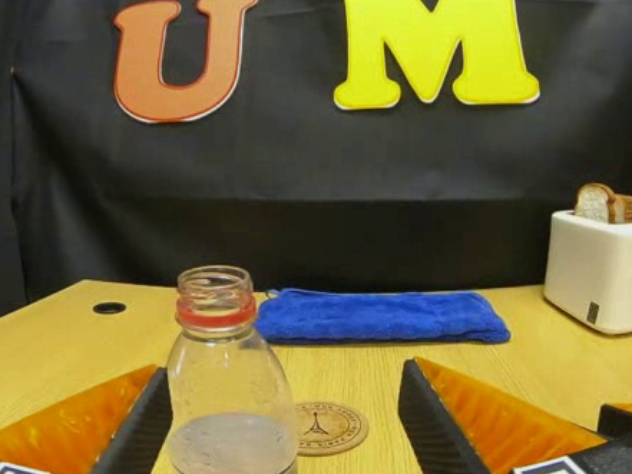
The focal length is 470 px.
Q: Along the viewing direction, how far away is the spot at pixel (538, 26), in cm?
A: It's roughly 63.9cm from the lens.
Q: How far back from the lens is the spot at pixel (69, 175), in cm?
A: 78.0cm.
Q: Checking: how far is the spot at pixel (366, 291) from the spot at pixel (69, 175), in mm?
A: Around 602mm, point to point.
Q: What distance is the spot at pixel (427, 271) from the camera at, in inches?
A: Looks like 29.2in.
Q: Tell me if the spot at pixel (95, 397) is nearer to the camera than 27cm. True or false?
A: True.
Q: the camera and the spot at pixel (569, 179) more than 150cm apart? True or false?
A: False.
